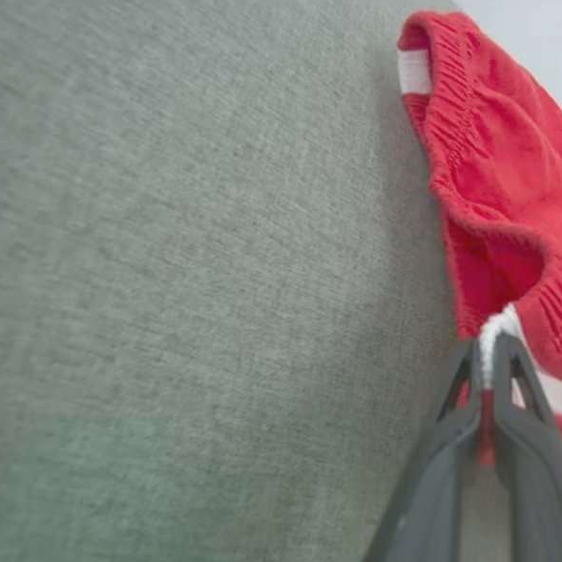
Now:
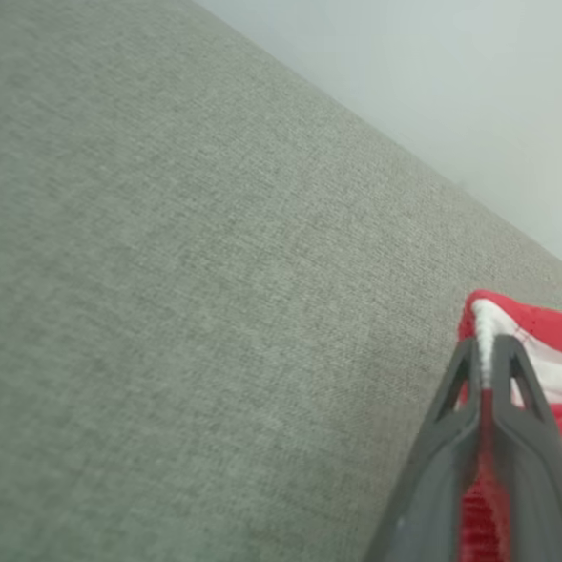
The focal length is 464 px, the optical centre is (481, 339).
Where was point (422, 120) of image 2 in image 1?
out of view
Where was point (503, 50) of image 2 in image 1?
out of view
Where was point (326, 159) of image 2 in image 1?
out of view
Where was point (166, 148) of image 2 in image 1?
out of view
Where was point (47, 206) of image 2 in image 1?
out of view
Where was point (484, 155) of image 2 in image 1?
out of view
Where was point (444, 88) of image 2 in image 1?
out of view
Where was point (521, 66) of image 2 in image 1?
out of view
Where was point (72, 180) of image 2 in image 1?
out of view
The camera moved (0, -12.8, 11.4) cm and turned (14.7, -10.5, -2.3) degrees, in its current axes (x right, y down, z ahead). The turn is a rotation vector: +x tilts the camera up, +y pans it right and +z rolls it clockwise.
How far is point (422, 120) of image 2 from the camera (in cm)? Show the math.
Match in image 1: out of view, so can't triangulate
Depth ≈ 41.6 cm
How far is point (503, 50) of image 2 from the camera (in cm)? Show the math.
Match in image 1: out of view, so can't triangulate
Depth ≈ 37.5 cm
